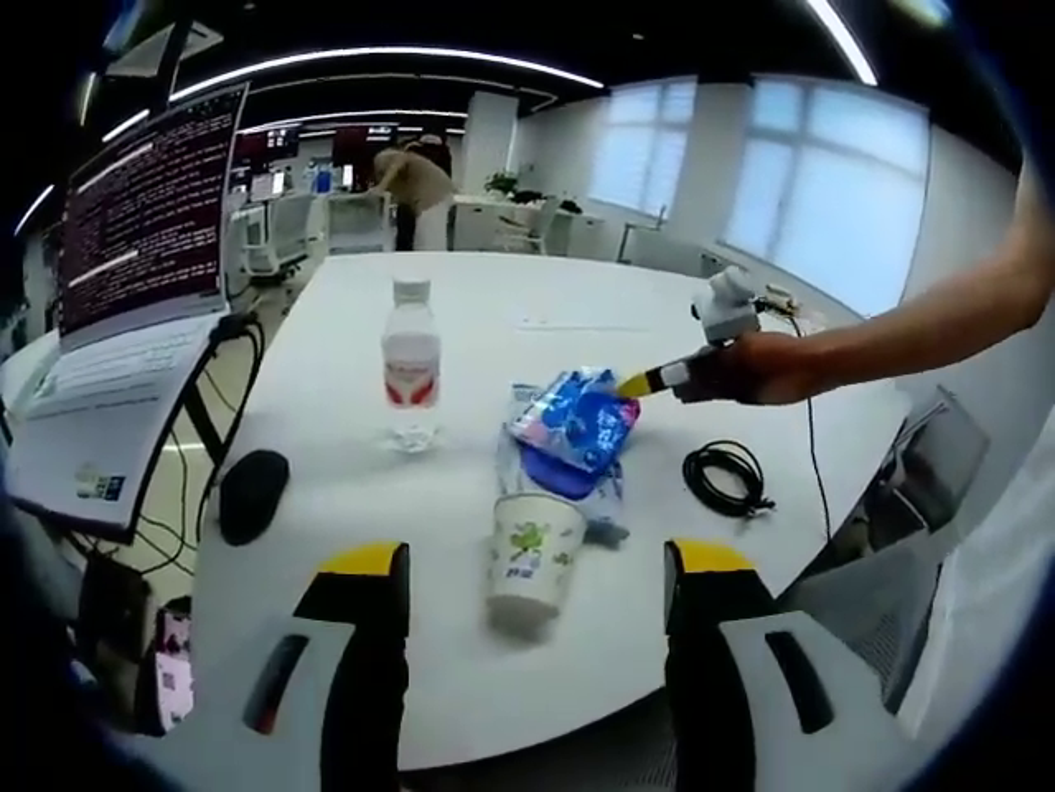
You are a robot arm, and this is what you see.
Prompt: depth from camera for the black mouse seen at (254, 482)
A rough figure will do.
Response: approximately 23 cm

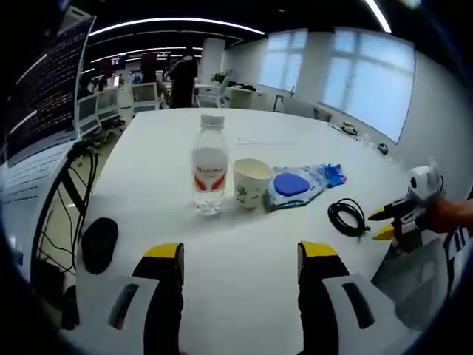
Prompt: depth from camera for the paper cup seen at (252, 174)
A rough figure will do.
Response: approximately 28 cm

